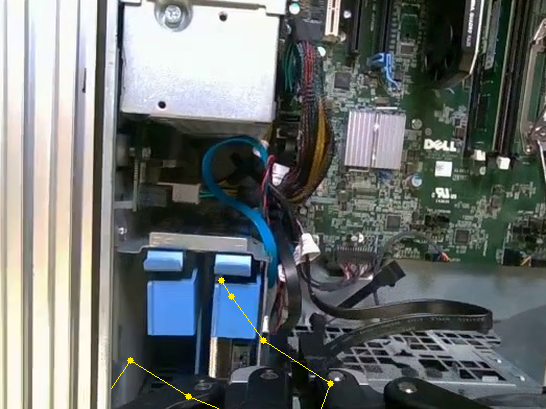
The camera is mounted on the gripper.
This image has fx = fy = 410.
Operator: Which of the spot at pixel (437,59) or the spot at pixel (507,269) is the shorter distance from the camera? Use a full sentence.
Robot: The nearer to the camera, of the spot at pixel (437,59) and the spot at pixel (507,269), is the spot at pixel (437,59).
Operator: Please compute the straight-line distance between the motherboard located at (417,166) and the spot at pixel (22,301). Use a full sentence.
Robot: The motherboard located at (417,166) and the spot at pixel (22,301) are 0.341m apart.
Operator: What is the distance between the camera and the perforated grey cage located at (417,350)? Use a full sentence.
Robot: The distance between the lens and the perforated grey cage located at (417,350) is 0.307m.
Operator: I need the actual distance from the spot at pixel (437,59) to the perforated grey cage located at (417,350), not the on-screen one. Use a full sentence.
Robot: The Euclidean distance from the spot at pixel (437,59) to the perforated grey cage located at (417,350) measures 0.206m.
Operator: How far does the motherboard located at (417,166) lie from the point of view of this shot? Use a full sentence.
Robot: The motherboard located at (417,166) appears at a camera distance of 0.328m.
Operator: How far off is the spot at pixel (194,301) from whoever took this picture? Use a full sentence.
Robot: From the lens, the spot at pixel (194,301) is about 0.189m away.
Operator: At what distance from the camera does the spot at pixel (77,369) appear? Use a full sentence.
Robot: From where the picture was taken, the spot at pixel (77,369) is about 0.341m away.
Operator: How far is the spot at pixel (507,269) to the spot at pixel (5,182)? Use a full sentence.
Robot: The spot at pixel (5,182) lies at a distance from the spot at pixel (507,269) of about 0.423m.
